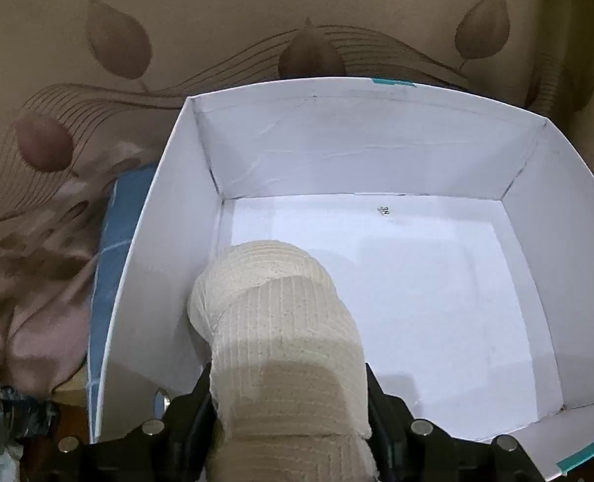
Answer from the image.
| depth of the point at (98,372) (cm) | 18 |
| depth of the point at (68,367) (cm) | 37 |
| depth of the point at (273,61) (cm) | 22 |
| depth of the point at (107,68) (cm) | 19 |
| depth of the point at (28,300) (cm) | 39 |
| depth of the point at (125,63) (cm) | 19 |
